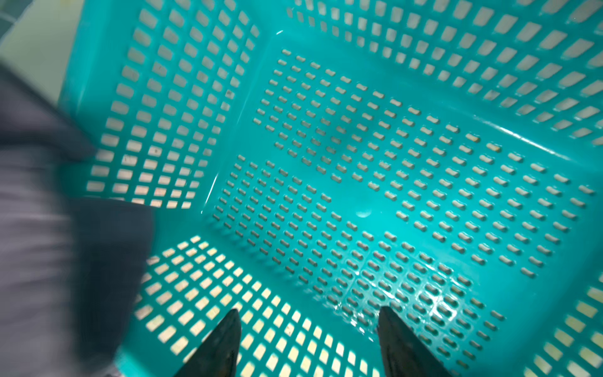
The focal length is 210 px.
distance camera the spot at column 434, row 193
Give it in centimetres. 16.8 cm
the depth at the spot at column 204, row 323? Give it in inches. 6.3 in
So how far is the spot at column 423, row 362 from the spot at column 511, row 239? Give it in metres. 0.149 m
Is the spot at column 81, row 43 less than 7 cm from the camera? nope
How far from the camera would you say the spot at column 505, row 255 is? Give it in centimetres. 15.7 cm
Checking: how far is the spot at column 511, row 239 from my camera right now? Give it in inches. 6.1 in
